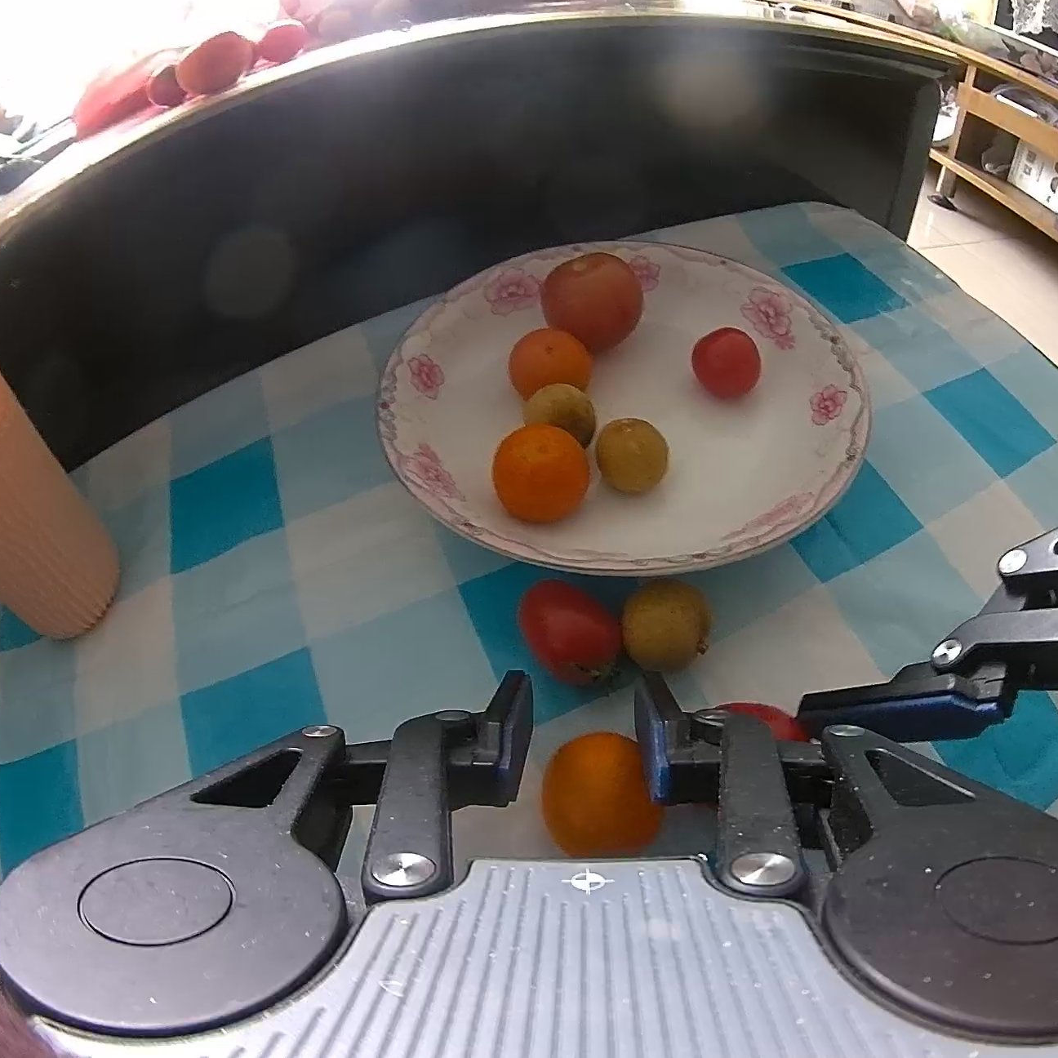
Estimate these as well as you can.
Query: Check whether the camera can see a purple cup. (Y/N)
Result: N
Query: Locate the plate with one point.
Result: column 822, row 503
Query: Find a green-brown fruit and give the pixel.
Result: column 663, row 624
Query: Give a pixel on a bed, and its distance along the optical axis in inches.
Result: I can't find the bed in this picture.
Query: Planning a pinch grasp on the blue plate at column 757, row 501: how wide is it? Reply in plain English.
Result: No blue plate in view, so I can't say.
